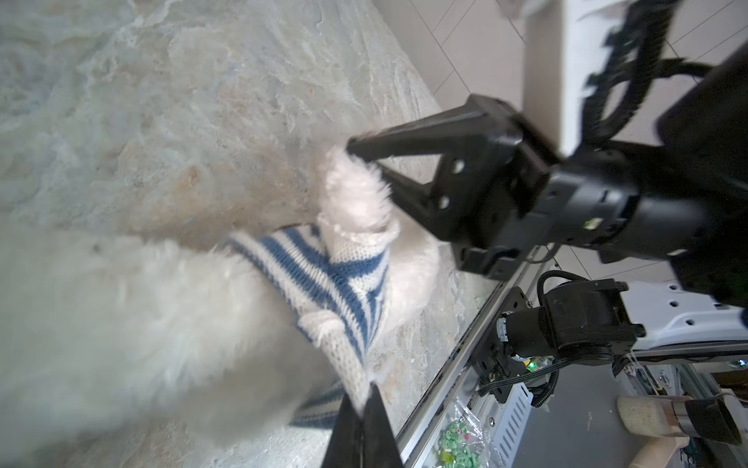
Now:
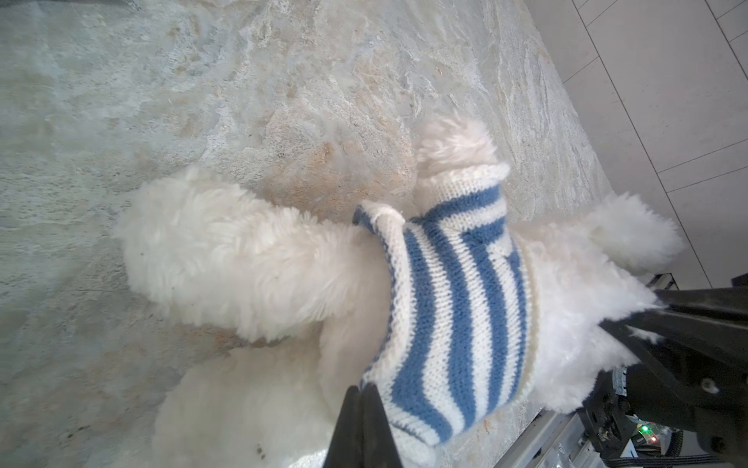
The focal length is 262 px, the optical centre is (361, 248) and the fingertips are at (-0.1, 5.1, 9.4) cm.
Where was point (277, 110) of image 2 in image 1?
[130, 141]
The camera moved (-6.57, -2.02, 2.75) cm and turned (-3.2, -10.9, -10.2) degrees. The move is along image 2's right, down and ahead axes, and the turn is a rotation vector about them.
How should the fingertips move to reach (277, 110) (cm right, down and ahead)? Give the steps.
Same point in image 1: (130, 141)
Lens distortion: small
Without the rotation = (130, 141) rotated by (3.2, 10.9, 10.2) degrees = (222, 107)
Parallax in x = 222 - 277 = -55 px
Pixels from centre = 222 - 361 = -139 px
Depth = (focal length * move right - pixels from centre * move ahead) / parallax = (262 * (-6.57) - (-139) * 2.75) / (-55) = (-1721.34 - (-382.25)) / (-55) = -1339.09 / (-55) = 24.3 cm
Right of the camera ~ -7.9 cm
Down from the camera ~ -12.0 cm
Offset = (right, down, depth) - fingertips = (-7.9, -12.0, 24.3) - (-0.1, 5.1, 9.4) = (-7.8, -17.1, 14.9) cm
Would the fingertips close on that exact spot? no
